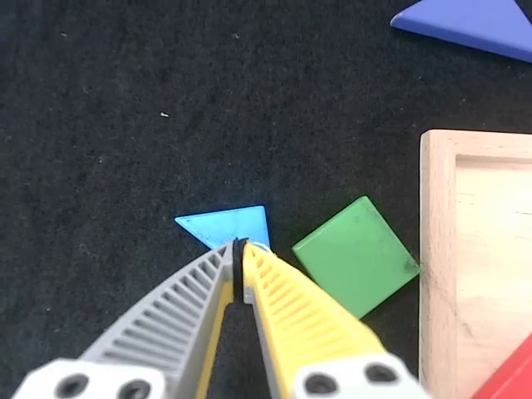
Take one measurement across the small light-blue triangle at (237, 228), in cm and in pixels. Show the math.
Physical span ≈ 2.8 cm
Opposite edges: (192, 235), (267, 225)
Span in pixels = √((267 − 192)² + (235 − 225)²) = 76 px
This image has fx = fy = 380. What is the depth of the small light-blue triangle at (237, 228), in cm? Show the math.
Depth = focal length × physical span ÷ span in pixels = 380 × 2.8 ÷ 76 = 14.0 cm
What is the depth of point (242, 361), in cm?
14.1
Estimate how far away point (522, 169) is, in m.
0.152
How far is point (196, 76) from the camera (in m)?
0.156
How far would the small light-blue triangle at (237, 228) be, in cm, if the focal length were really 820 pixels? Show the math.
Depth = focal length × physical span ÷ span in pixels = 820 × 2.8 ÷ 76 = 30.2 cm
